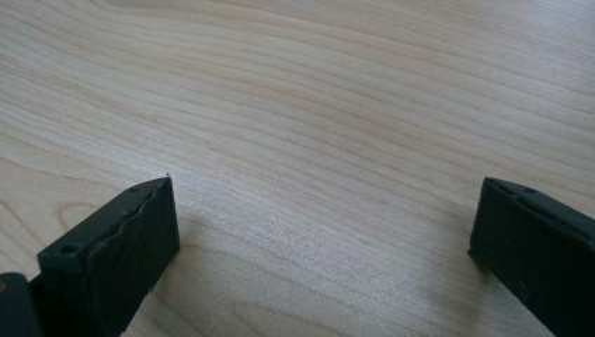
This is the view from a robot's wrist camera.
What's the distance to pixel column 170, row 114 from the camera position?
118 mm.
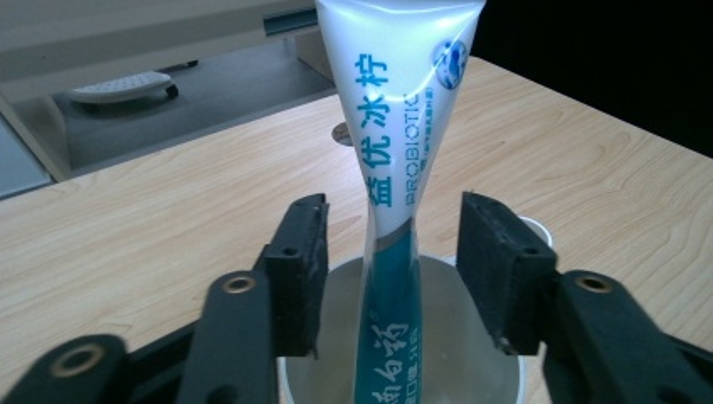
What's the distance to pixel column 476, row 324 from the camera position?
127 mm.
